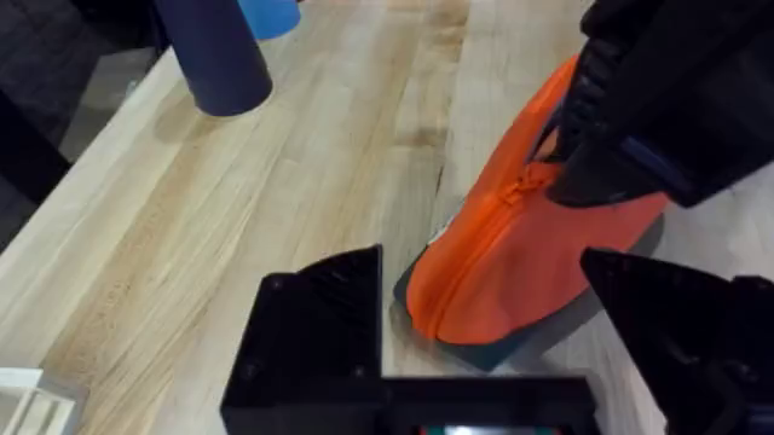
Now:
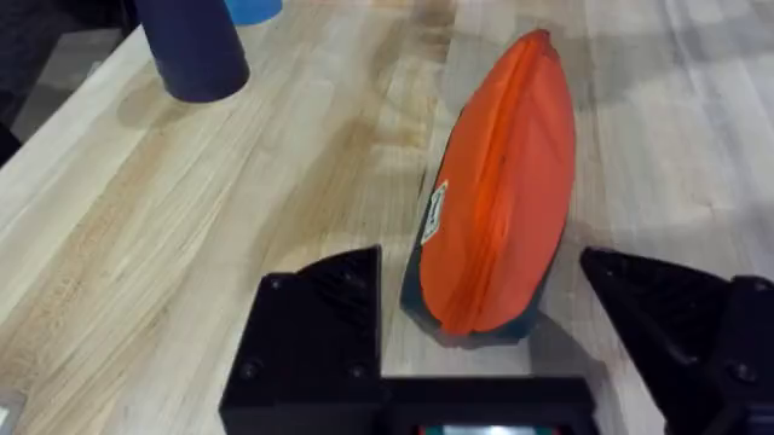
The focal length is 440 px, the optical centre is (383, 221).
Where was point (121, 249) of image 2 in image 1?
[164, 255]
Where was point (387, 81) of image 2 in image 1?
[402, 84]
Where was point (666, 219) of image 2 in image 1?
hidden
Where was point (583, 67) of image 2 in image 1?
hidden
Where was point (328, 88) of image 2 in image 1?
[347, 95]
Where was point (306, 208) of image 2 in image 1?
[330, 210]
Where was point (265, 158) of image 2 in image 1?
[290, 165]
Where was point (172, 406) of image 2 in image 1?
[215, 396]
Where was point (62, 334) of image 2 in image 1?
[116, 333]
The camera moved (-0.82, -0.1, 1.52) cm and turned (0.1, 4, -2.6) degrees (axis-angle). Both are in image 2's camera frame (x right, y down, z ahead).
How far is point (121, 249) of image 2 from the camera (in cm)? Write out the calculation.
In image 1: (164, 255)
Lens distortion: small
With the camera's turn undone = (164, 255) rotated by (-0.1, -4, 2.6) degrees = (123, 246)
Shift in y = 246 - 249 = -3 px, too small to triangulate
Depth by eye ~ 29.5 cm
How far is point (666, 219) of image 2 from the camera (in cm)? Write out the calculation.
In image 1: hidden, so can't triangulate
Depth by eye ~ 31.5 cm
